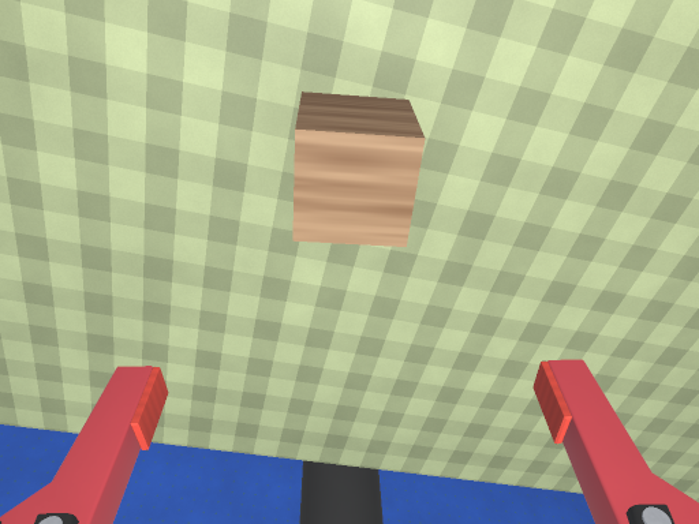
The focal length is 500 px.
Q1. If you stretched a string from the surface at [178, 34] straight to the block at [355, 169], how long would it be?
A1. 9.6 centimetres

Q2. Does the block at [355, 169] appear deeper in the image than the surface at [97, 169]? Reply YES or NO.
A2. NO

Q3. Is the surface at [474, 126] farther from the camera than the surface at [307, 340], or is it the other way around?
A3. The surface at [307, 340]

Q4. What distance separates the surface at [169, 273] from the camera?
A4. 27.8 centimetres

